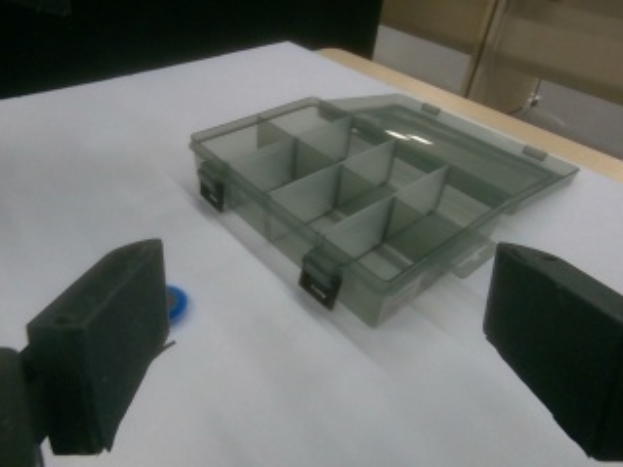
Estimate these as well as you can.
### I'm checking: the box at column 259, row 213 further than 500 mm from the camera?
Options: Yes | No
No

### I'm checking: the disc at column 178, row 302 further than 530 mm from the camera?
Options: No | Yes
No

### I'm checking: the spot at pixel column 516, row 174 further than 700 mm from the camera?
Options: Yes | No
No

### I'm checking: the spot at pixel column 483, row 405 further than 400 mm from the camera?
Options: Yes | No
No

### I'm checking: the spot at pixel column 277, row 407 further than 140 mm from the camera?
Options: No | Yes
Yes

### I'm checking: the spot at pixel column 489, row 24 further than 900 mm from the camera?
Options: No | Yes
Yes

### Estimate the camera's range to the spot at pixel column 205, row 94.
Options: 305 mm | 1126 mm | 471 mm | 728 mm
471 mm

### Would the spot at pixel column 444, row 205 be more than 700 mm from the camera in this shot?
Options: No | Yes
No

